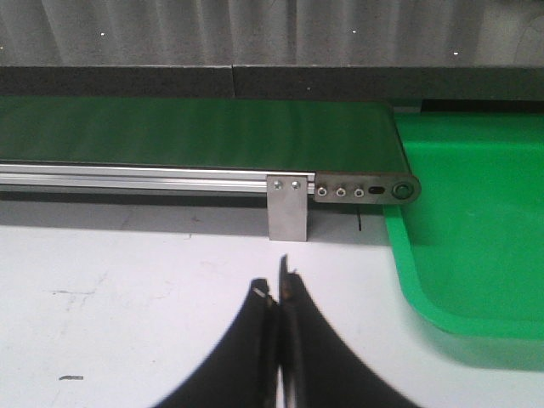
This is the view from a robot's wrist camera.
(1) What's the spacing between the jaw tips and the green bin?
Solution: 29.3 cm
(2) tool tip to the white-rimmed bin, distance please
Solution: no white-rimmed bin visible
